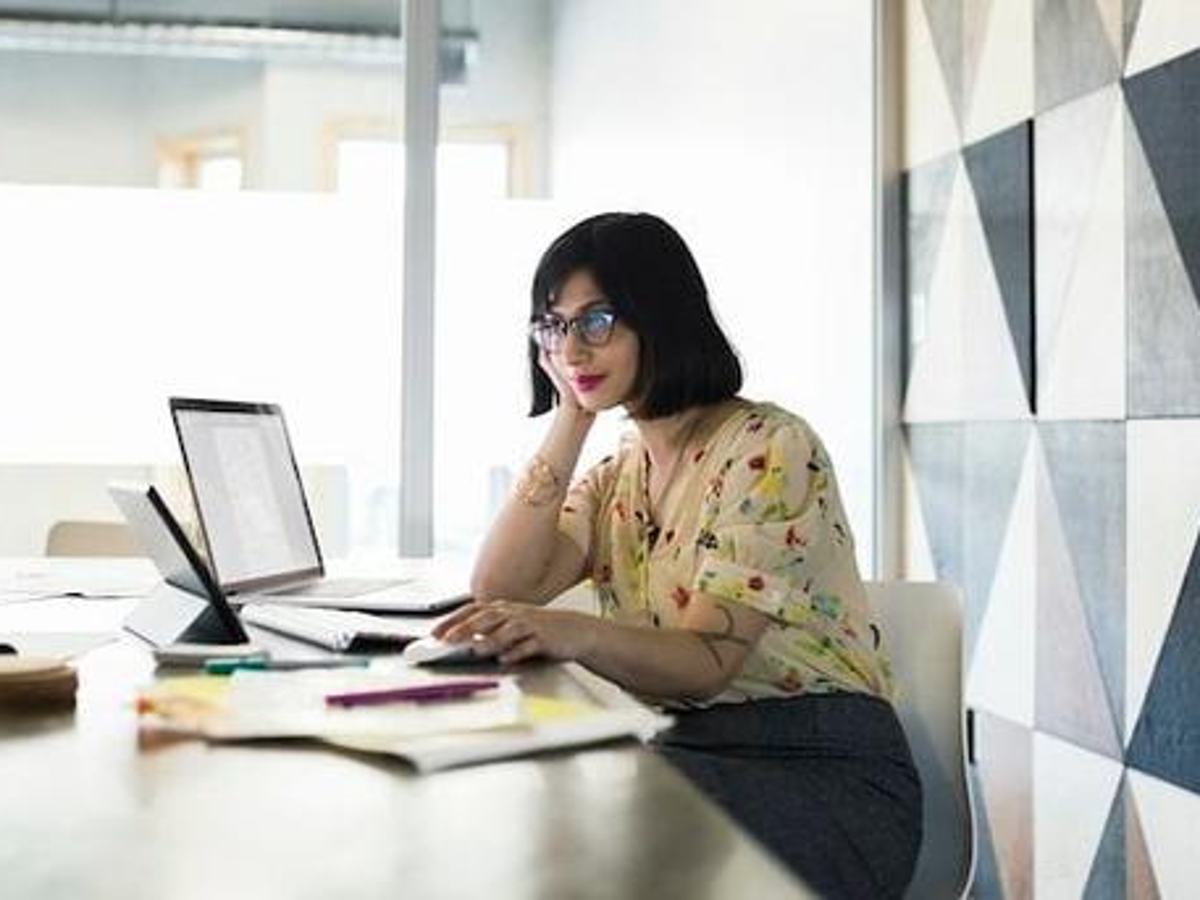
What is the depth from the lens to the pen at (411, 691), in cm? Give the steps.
Edge pixels: (324, 700), (499, 685)
Physical size parallel to the image plane ≈ 12.8 cm
Size in the image = √((499 − 324)² + (700 − 685)²) = 176 px
Focal length ≈ 1620 px
Distance from the camera = focal length × physical size ÷ size in the image = 1620 × 12.8 ÷ 176 = 117.8 cm
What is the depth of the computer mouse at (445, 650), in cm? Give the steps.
Edge pixels: (401, 655), (487, 656)
Physical size parallel to the image plane ≈ 7.9 cm
Size in the image = √((487 − 401)² + (656 − 655)²) = 86 px
Distance from the camera = focal length × physical size ÷ size in the image = 1620 × 7.9 ÷ 86 = 148.8 cm
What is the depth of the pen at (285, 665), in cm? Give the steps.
Edge pixels: (201, 667), (368, 660)
Physical size parallel to the image plane ≈ 14.9 cm
Size in the image = √((368 − 201)² + (667 − 660)²) = 167 px
Distance from the camera = focal length × physical size ÷ size in the image = 1620 × 14.9 ÷ 167 = 144.5 cm
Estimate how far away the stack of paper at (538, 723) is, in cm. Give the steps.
Edge pixels: (141, 723), (665, 717)
Physical size parallel to the image plane ≈ 36.3 cm
Size in the image = √((665 − 141)² + (723 − 717)²) = 524 px
Distance from the camera = focal length × physical size ÷ size in the image = 1620 × 36.3 ÷ 524 = 112.2 cm
